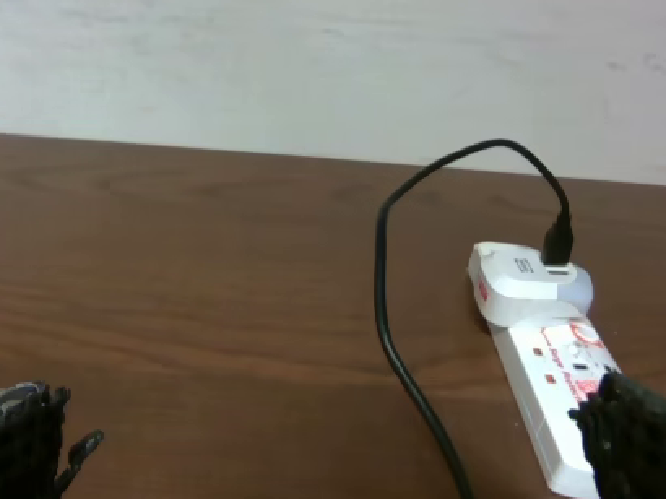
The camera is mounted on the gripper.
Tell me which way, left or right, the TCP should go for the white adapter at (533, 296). Right.
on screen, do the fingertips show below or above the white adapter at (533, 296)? Below.
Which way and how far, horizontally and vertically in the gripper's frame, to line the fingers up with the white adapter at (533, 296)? Right 0.136 m; down 0.099 m.
